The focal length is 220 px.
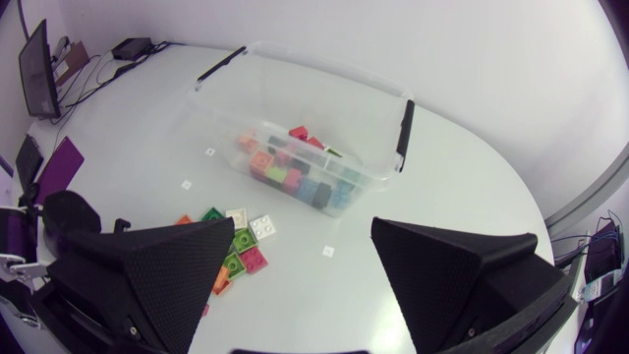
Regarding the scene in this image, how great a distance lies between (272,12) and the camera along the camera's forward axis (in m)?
0.515

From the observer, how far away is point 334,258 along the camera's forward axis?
1.076 feet

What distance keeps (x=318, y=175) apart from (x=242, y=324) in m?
0.246

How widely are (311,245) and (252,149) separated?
17.2 cm

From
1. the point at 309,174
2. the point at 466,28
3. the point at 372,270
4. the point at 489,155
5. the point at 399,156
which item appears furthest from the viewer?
the point at 489,155

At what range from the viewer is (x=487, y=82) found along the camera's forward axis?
0.411 m

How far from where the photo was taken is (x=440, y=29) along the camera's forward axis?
0.382m

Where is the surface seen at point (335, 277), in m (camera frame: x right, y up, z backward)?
(0.046, -0.171, -0.310)

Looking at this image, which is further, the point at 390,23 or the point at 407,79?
the point at 407,79

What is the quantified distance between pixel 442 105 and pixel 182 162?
67.5cm

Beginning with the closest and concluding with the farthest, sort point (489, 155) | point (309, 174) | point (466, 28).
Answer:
1. point (309, 174)
2. point (466, 28)
3. point (489, 155)

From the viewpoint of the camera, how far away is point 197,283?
2.56 inches

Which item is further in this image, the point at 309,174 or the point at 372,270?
the point at 372,270

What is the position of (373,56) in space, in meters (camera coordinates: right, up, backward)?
(0.180, 0.288, -0.521)

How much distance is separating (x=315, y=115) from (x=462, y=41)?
16.25 inches

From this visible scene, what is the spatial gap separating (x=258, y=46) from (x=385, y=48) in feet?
1.097

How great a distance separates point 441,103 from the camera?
21.03 inches

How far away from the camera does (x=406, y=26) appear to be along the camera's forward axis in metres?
0.419

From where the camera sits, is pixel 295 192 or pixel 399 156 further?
pixel 295 192

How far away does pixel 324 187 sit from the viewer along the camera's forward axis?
287 mm

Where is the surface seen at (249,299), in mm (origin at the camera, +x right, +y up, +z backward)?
(-84, -198, -282)

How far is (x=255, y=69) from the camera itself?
0.367 meters

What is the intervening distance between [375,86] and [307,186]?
0.184 metres
